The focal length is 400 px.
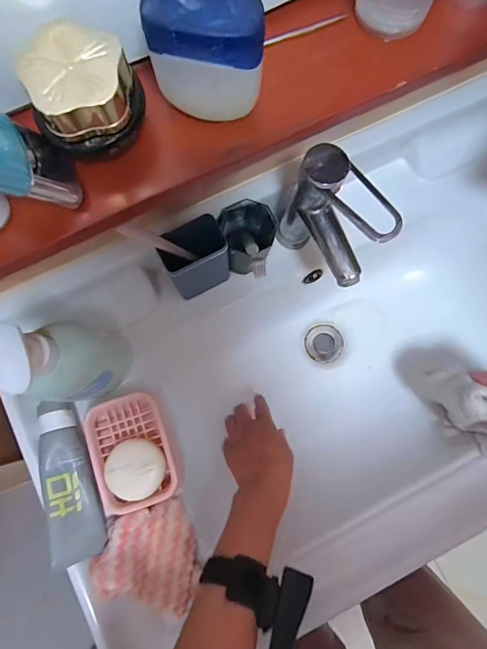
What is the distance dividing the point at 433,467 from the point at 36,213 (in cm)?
56.0

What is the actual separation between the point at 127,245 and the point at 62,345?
173 millimetres

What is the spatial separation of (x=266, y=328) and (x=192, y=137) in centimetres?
40.7

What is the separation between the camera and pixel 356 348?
62.3 centimetres

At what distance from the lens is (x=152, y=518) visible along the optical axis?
44.8 cm

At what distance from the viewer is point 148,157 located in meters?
0.25

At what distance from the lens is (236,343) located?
24.63 inches

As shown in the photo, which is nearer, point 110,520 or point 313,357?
point 110,520

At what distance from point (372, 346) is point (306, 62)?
44.8 centimetres

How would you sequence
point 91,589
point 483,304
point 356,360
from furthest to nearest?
point 356,360, point 483,304, point 91,589

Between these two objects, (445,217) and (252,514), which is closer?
(252,514)

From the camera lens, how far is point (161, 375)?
56.7cm

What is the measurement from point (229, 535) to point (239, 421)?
0.14 m

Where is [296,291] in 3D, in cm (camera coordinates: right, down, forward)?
(8.3, -5.3, 63.2)

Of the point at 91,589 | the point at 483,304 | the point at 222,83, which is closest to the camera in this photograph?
the point at 222,83

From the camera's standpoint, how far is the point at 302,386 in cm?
62.8

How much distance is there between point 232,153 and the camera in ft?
0.86

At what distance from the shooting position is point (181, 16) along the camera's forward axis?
0.578 feet

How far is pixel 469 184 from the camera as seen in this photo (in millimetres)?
536

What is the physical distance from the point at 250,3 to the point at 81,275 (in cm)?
35.8

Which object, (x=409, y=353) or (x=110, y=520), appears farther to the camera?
(x=409, y=353)

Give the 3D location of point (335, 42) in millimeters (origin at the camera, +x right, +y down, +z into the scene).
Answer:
(56, -173, 246)

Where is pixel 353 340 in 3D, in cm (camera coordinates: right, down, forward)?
(17.1, 2.4, 62.5)
